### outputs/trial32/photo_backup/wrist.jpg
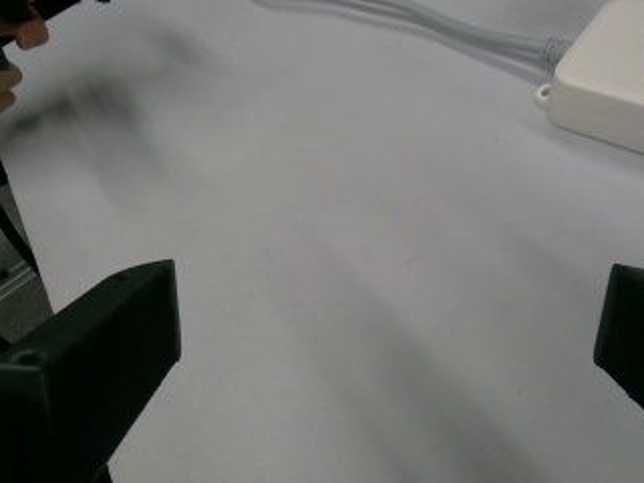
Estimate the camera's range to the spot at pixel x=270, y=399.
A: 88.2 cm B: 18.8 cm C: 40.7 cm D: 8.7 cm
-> B
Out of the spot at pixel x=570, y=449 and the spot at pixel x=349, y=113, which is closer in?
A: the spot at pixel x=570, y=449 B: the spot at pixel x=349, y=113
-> A
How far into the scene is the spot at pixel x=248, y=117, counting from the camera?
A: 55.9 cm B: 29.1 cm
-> B
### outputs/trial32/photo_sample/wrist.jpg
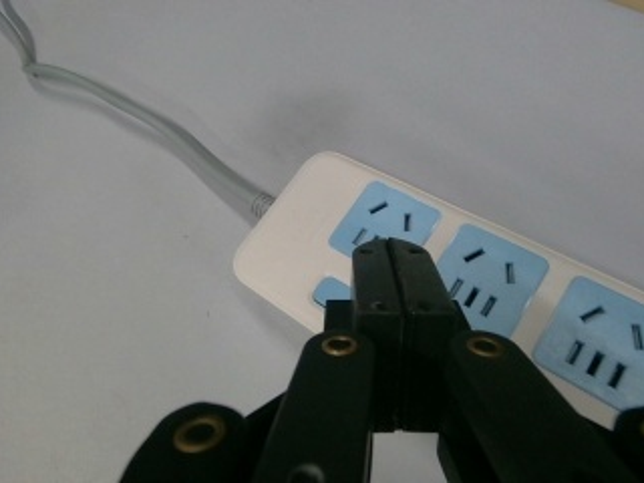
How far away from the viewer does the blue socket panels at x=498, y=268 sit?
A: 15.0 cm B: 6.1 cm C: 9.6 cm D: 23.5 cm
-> A
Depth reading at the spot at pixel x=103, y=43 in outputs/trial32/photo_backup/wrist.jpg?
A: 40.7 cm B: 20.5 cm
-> A
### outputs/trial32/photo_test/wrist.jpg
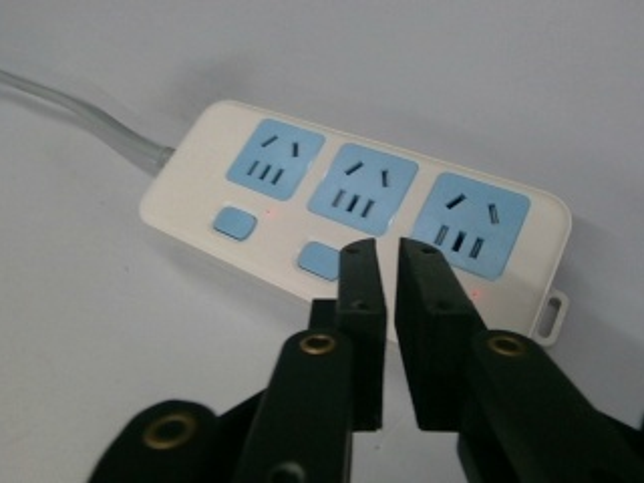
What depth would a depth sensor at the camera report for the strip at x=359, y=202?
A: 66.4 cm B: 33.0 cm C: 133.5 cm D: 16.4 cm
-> D
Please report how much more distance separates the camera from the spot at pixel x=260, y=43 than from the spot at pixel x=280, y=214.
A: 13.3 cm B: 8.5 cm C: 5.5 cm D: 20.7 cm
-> B
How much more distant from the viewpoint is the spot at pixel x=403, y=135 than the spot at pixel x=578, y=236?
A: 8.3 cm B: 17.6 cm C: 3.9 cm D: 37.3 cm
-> C
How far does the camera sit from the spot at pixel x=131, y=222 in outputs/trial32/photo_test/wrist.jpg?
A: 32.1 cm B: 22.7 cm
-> B
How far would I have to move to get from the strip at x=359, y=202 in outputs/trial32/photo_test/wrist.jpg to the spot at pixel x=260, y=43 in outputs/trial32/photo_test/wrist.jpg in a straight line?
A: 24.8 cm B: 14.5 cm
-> B
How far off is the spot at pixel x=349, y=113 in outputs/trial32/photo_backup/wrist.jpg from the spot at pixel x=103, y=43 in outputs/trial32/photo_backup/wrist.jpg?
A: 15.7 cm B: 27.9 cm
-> B
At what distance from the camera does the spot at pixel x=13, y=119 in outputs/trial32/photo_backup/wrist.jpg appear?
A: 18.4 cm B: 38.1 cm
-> B
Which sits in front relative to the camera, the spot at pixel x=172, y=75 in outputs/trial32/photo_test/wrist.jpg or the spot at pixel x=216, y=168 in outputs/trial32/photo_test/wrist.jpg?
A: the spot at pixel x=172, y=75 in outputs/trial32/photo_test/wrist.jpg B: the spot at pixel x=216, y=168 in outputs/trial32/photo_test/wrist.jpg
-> B
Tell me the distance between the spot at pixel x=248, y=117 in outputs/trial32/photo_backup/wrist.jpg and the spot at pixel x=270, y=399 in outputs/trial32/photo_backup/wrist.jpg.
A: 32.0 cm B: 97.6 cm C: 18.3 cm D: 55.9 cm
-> C
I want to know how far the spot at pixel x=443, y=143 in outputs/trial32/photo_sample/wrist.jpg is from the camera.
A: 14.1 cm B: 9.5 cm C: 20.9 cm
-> C
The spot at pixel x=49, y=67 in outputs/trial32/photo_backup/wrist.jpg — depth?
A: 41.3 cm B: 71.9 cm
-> A
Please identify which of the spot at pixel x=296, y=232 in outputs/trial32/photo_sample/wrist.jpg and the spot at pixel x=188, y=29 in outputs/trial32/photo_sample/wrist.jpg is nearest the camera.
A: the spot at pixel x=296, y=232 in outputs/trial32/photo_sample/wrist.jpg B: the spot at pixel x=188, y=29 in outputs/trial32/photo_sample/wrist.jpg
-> A
